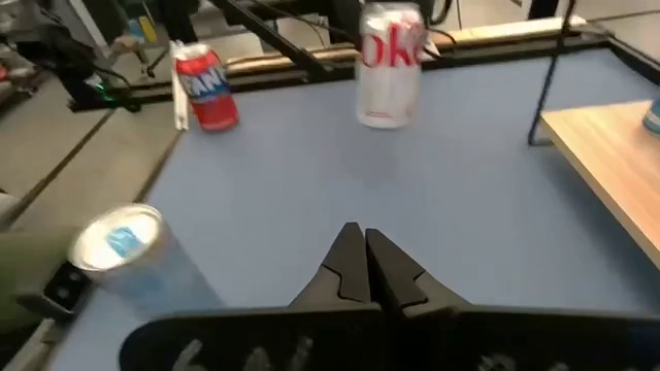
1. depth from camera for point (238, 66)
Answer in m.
0.693 metres
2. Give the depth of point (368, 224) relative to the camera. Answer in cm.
36.2 centimetres
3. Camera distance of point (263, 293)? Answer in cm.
31.2 centimetres
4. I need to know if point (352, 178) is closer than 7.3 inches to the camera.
No
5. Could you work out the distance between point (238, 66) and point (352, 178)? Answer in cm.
42.6 centimetres
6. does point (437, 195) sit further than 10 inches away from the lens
Yes
